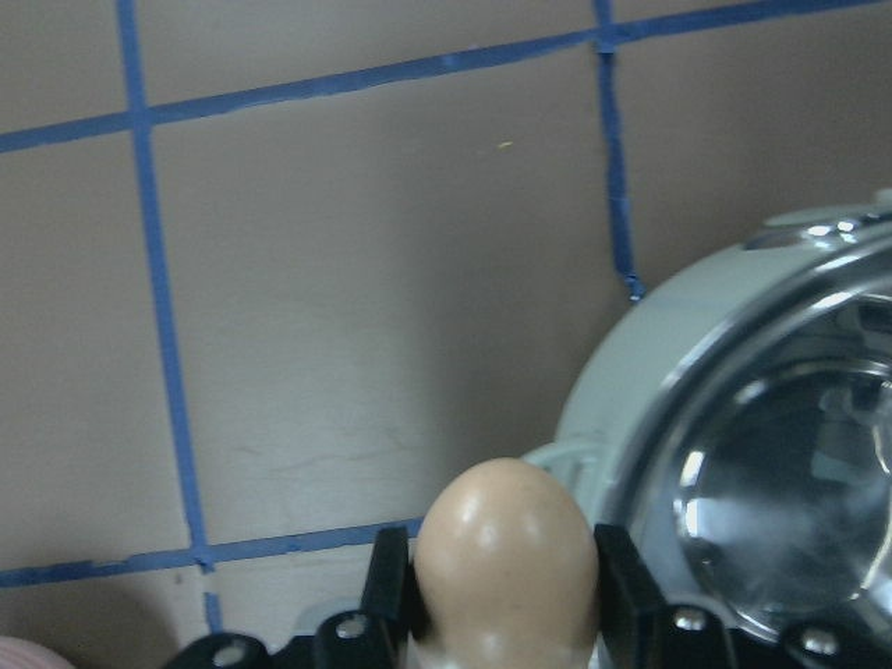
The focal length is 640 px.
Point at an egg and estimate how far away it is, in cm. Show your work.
Pixel: (506, 552)
Edges: (414, 563), (597, 563)
Apparent size = 597 - 414 = 183 px
Physical size ~ 4.0 cm
Distance from the camera = focal length * physical size / apparent size = 640 * 4.0 / 183 = 14.0 cm
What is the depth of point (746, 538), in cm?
28.2
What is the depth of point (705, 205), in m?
0.32
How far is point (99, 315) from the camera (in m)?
0.34
